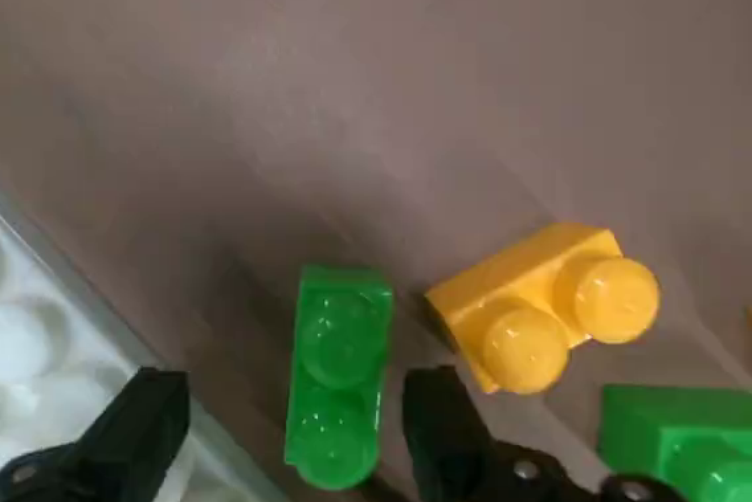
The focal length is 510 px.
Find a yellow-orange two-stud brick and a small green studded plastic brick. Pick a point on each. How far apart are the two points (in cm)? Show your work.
Yellow-orange two-stud brick: pixel (547, 318), depth ≈ 15.2 cm
Small green studded plastic brick: pixel (335, 387), depth ≈ 15.0 cm
Difference in the image plane ≈ 6.6 cm
Depth difference = 15.2 − 15.0 = 0.2 cm
Distance = √(difference in the image plane² + depth difference²) = √(6.6² + 0.2²) = 6.6 cm
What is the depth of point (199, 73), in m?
0.195
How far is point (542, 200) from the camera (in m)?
0.203
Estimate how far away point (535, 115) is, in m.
0.201
